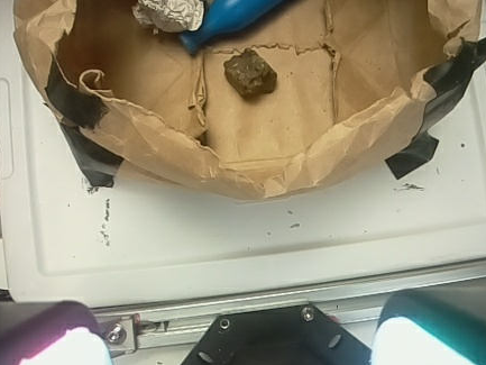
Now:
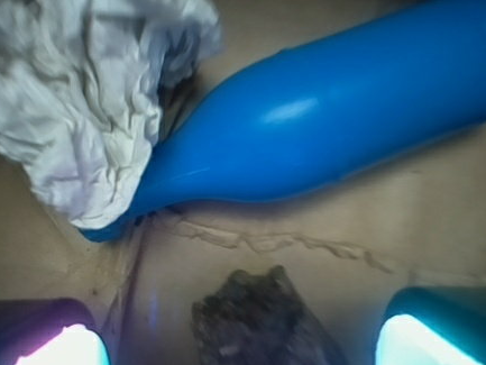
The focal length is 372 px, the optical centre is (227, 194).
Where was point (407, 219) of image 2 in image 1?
[289, 30]
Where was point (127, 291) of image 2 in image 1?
[202, 73]
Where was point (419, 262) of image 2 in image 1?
[296, 43]
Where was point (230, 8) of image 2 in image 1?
out of view
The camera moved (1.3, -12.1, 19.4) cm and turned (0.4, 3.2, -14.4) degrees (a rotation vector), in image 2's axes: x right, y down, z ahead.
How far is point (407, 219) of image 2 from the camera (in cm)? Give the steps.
Match in image 1: (289, 30)
Lens distortion: small
Corrected for the turn = (289, 30) rotated by (-0.4, -3.2, 14.4) degrees = (306, 52)
Parallax in y = 52 - 219 = -167 px
Pixels from centre = 52 - 194 = -142 px
Depth = (focal length * move down - pixels from centre * move ahead) / parallax = (372 * (-12.1) - (-142) * 19.4) / (-167) = (-4501.2 - (-2754.8)) / (-167) = -1746.4 / (-167) = 10.5 cm
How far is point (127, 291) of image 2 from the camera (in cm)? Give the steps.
Match in image 1: (202, 73)
Lens distortion: small
Corrected for the turn = (202, 73) rotated by (-0.4, -3.2, 14.4) degrees = (212, 70)
Parallax in y = 70 - 291 = -221 px
Pixels from centre = 70 - 194 = -124 px
Depth = (focal length * move down - pixels from centre * move ahead) / parallax = (372 * (-12.1) - (-124) * 19.4) / (-221) = (-4501.2 - (-2405.6)) / (-221) = -2095.6 / (-221) = 9.5 cm
